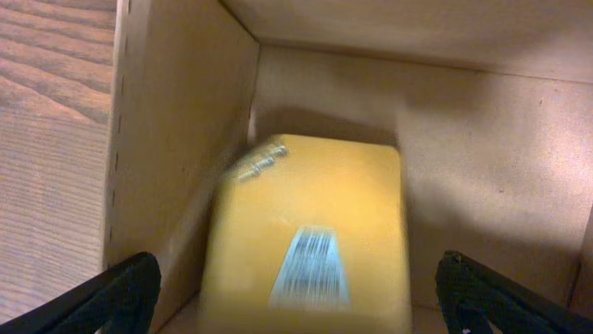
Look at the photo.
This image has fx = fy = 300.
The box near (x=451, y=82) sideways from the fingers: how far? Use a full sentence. To be in line with the box near (x=451, y=82), the fingertips should slide 3.2 in to the right.
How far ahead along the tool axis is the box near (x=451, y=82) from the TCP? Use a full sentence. In the gripper's forward direction, the gap from the tips to the box near (x=451, y=82) measures 3.5 in.
